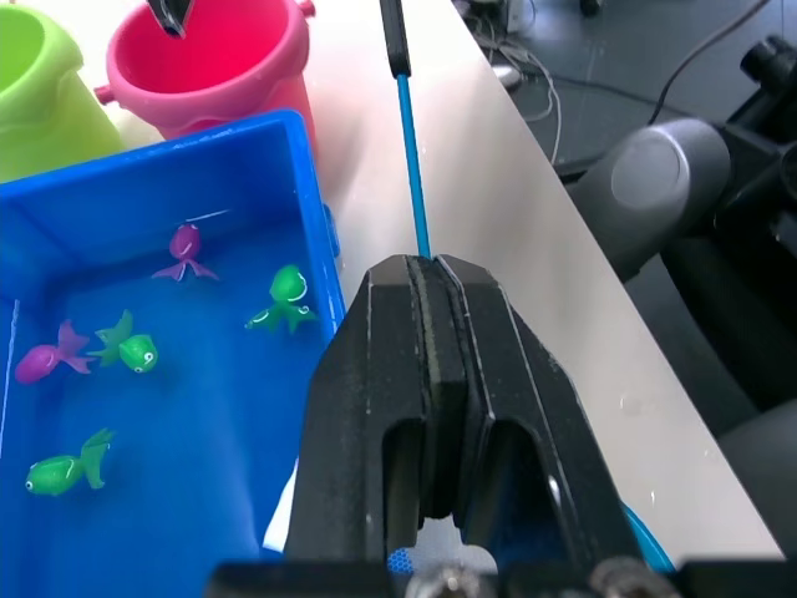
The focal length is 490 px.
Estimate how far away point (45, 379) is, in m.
0.252
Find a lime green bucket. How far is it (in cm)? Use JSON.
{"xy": [54, 123], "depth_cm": 28.8}
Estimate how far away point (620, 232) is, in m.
0.419
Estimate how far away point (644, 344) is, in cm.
26.5
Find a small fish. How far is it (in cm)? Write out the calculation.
Pixel: (187, 242)
Edges: (183, 224), (185, 272)
Size in pixels = sqrt((185 - 183)^2 + (272 - 224)^2) = 48 px
True size: about 2.9 cm
Depth = focal length * true size / size in pixels = 490 * 2.9 / 48 = 29.6 cm
